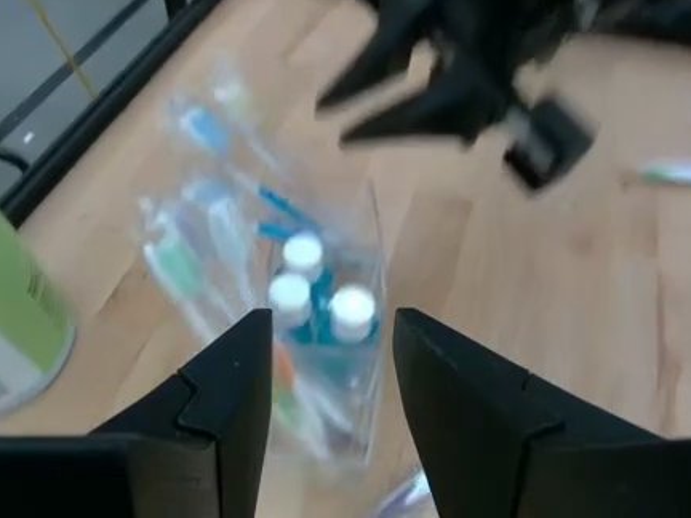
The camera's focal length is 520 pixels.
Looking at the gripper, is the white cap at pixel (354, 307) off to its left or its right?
right
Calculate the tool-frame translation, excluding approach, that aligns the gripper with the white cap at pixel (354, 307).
right: 0.026 meters; down: 0.071 meters
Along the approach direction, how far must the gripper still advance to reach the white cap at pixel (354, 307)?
roughly 0.142 meters
